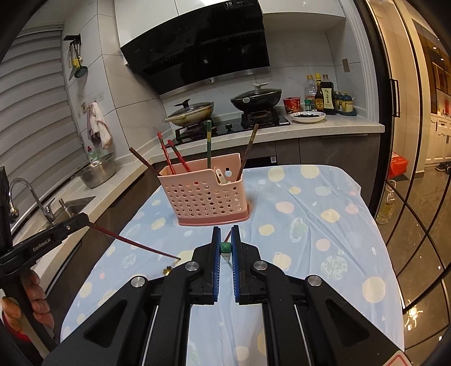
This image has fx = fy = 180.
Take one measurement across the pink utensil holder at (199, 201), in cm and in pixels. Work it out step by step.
Actual size ≈ 16.1 cm
Opposite edges: (198, 160), (208, 225)
Apparent size = √((208 − 198)² + (225 − 160)²) = 66 px
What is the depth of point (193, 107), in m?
1.008
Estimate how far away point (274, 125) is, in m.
0.847
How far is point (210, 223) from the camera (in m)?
0.423
